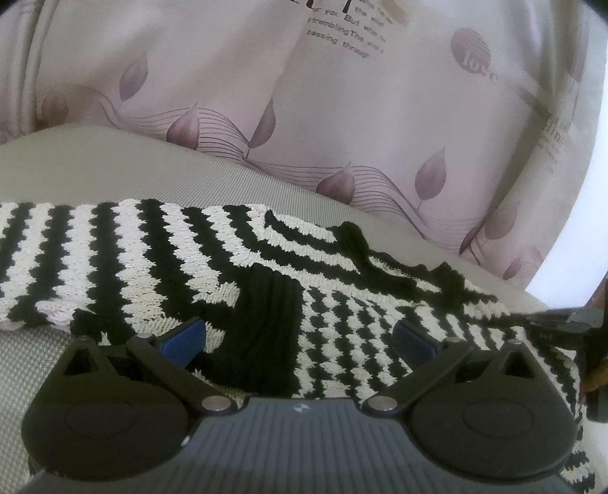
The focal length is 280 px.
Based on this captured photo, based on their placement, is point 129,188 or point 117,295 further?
point 129,188

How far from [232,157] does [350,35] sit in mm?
239

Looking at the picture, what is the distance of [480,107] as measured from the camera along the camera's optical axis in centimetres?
34.1

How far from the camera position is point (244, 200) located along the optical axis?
0.333 m

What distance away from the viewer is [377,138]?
0.378 m

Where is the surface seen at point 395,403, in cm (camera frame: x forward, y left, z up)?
(6.1, -2.2, -3.5)

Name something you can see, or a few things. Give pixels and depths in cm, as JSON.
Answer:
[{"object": "pale pink curtain", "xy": [342, 114], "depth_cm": 35.2}, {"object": "striped knit garment", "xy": [152, 247], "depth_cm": 19.1}]

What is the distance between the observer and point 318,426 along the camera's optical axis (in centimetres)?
5.4

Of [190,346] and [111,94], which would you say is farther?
[111,94]

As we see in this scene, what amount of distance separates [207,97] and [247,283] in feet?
0.979

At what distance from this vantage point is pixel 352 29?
0.259 m

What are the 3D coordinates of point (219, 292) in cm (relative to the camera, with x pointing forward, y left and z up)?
(18.7, 5.8, -2.3)

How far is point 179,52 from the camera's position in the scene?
29.9cm

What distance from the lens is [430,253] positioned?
0.448 m

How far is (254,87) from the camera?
0.329 metres

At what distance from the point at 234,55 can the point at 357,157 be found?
231 millimetres

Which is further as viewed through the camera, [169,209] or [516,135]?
[516,135]

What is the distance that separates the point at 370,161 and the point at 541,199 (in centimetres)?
38.3
